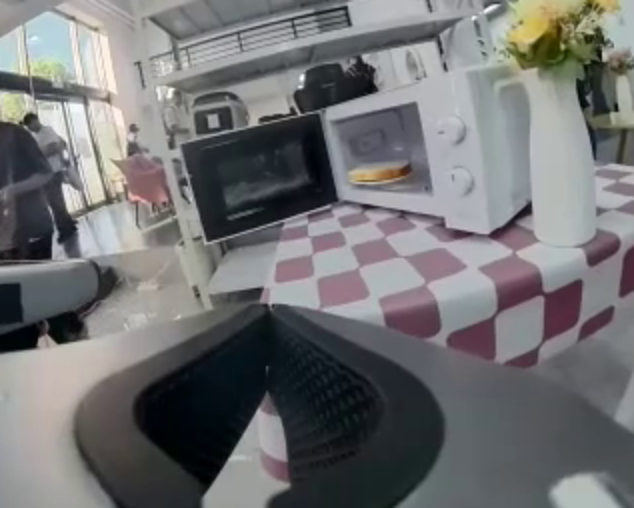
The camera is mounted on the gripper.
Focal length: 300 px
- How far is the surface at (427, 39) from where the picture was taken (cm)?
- Around 169.5 cm
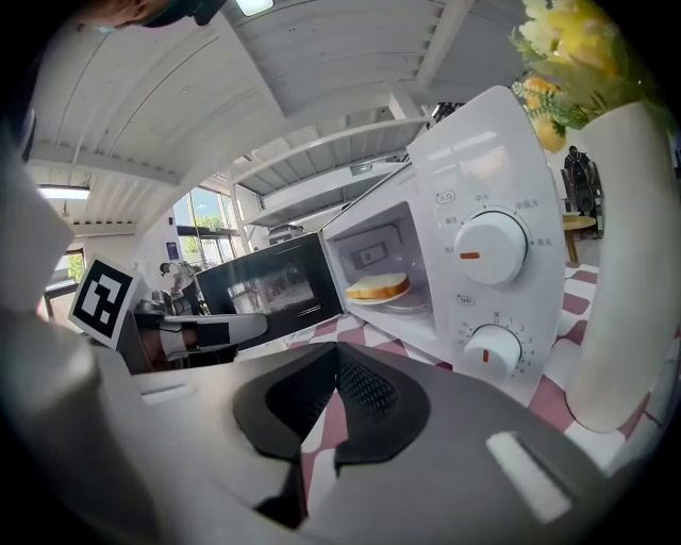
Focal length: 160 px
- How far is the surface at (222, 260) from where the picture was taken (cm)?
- Around 471.4 cm
